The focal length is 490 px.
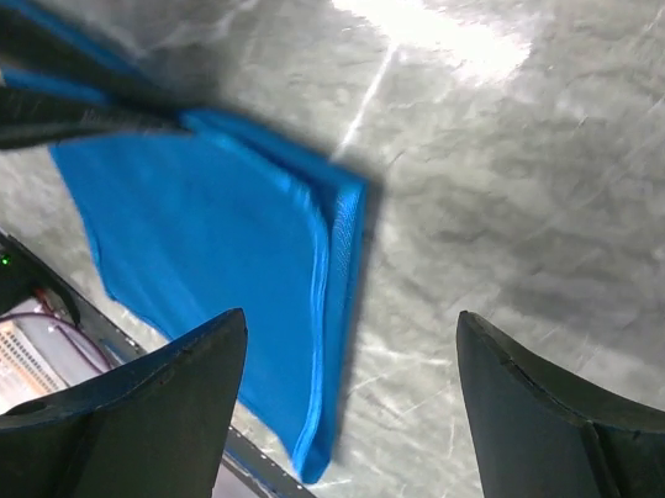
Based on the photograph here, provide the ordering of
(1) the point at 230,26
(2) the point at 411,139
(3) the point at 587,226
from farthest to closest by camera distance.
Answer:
(1) the point at 230,26, (2) the point at 411,139, (3) the point at 587,226

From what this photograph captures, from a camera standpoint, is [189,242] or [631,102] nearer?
[631,102]

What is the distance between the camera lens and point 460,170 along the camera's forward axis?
0.138 meters

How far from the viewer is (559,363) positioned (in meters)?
0.152

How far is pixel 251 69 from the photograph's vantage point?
173 mm

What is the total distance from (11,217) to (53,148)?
0.263 metres

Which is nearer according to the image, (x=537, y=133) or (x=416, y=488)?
(x=537, y=133)

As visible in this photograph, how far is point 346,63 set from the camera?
145 mm

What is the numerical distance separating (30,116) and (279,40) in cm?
8.1

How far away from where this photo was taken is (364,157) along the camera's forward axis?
0.524 feet

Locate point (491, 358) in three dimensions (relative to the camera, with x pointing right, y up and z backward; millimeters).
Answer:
(35, -24, -104)

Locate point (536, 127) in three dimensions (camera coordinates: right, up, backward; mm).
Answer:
(50, 30, -117)

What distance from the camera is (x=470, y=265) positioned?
15.5cm

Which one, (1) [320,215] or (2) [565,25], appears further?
(1) [320,215]

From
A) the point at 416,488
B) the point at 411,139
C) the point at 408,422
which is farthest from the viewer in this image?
the point at 416,488

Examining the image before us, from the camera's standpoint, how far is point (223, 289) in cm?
27.9

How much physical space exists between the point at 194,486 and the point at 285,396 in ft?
0.640

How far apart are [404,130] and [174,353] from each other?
88mm

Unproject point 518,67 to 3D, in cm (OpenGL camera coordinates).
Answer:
(4.4, 4.3, -11.2)

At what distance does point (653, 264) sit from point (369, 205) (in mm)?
89

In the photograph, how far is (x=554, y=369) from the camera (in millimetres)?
94

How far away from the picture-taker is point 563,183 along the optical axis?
120 millimetres

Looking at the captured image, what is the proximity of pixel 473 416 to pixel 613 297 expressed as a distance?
0.166ft
